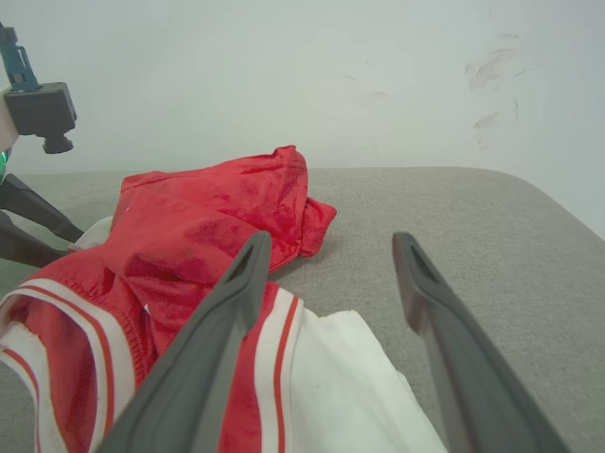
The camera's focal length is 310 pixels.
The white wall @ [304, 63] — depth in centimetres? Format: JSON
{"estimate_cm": 50.7}
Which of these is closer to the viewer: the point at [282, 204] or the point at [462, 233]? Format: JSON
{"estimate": "point at [282, 204]"}
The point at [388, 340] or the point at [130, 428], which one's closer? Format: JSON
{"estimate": "point at [130, 428]"}
